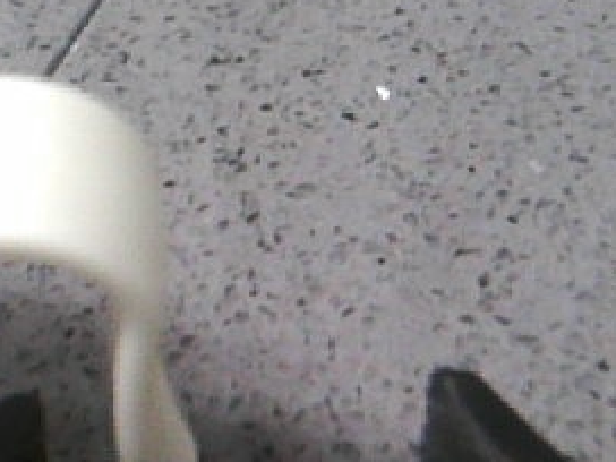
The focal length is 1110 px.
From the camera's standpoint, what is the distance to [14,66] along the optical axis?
213 millimetres

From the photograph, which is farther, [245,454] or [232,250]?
[232,250]

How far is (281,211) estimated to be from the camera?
18.8 cm

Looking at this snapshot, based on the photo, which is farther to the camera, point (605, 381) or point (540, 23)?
point (540, 23)

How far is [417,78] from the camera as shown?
211 millimetres

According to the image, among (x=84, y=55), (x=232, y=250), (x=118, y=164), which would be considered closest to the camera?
(x=118, y=164)

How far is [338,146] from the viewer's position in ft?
0.65

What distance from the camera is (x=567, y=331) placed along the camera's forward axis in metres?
0.17

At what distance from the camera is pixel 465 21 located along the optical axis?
222 mm

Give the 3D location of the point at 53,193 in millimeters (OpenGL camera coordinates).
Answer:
(-18, 3, -79)

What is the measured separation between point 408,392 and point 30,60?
10.2cm

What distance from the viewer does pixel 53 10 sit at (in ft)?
0.73

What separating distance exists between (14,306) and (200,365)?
32 millimetres

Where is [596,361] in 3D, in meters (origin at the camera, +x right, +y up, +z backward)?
(0.042, -0.019, -0.170)

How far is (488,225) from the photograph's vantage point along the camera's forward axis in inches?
7.35

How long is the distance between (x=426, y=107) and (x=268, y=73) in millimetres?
31

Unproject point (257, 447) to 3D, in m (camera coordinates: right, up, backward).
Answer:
(-0.007, -0.030, -0.159)

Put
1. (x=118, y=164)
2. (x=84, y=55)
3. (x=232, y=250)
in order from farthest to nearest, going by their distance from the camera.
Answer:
(x=84, y=55) → (x=232, y=250) → (x=118, y=164)

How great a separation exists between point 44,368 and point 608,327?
8.5 cm

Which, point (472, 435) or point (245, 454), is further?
point (245, 454)

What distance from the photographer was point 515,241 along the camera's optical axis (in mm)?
185

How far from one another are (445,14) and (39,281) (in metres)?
0.10

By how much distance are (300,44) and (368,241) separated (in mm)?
52
